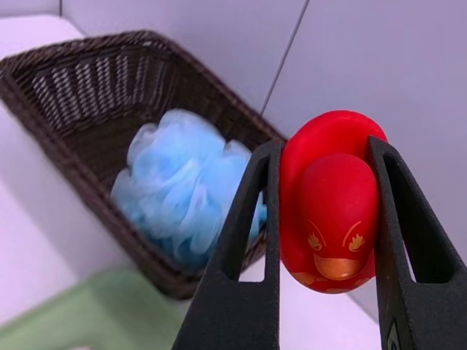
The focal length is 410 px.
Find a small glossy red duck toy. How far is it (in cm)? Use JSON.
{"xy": [328, 183], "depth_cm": 9.0}
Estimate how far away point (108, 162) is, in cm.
44.9
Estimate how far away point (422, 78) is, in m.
0.315
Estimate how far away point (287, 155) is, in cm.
10.7
